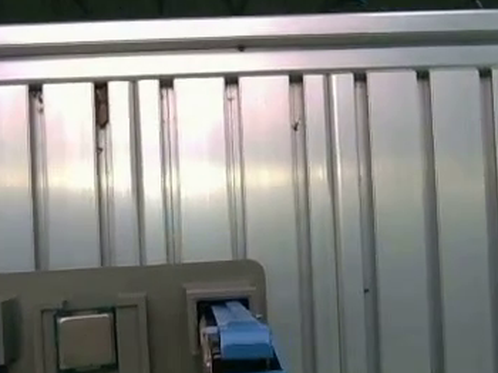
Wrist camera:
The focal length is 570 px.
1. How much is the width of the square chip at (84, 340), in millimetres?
32 mm
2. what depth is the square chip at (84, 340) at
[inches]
12.7 in
